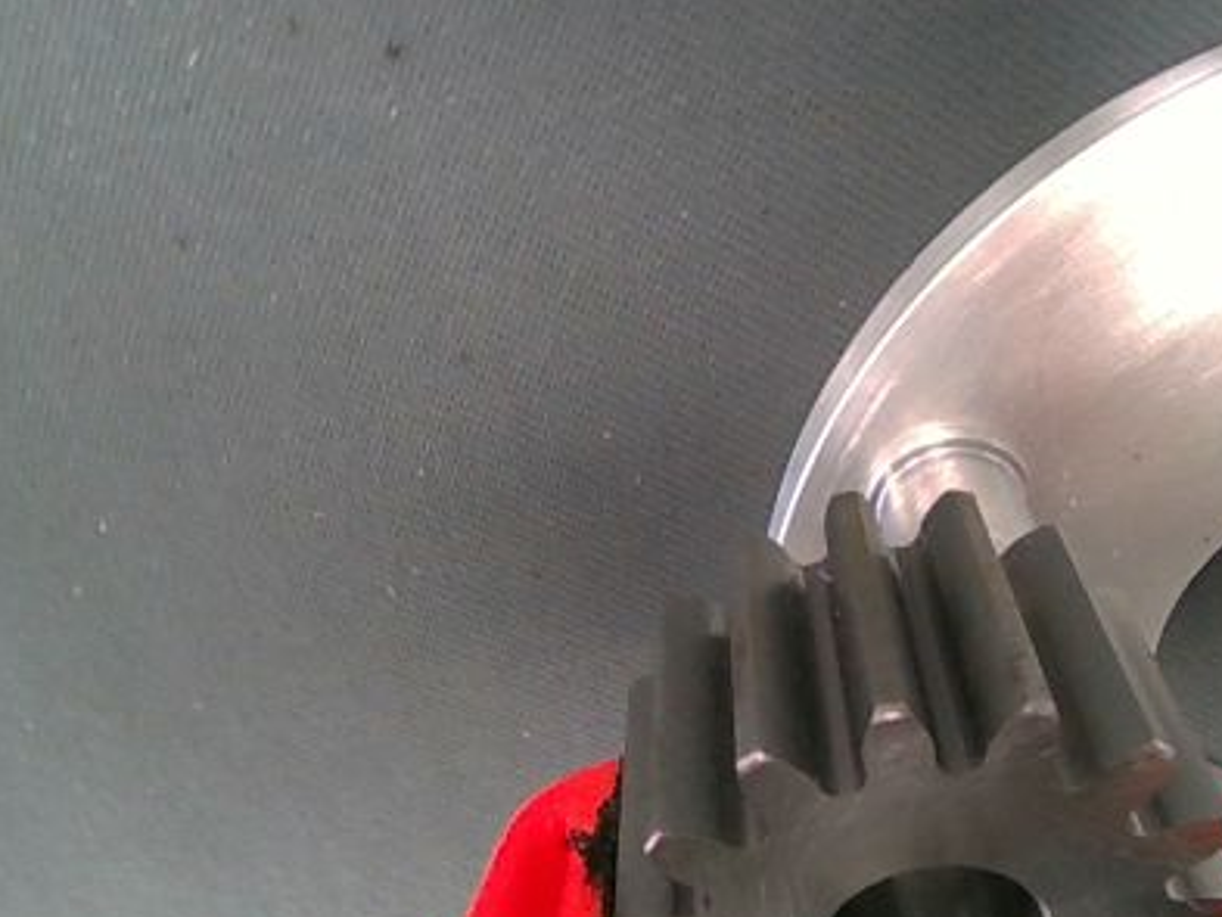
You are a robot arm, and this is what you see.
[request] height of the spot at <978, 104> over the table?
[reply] 0 mm
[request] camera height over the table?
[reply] 110 mm
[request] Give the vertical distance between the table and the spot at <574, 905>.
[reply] 55 mm
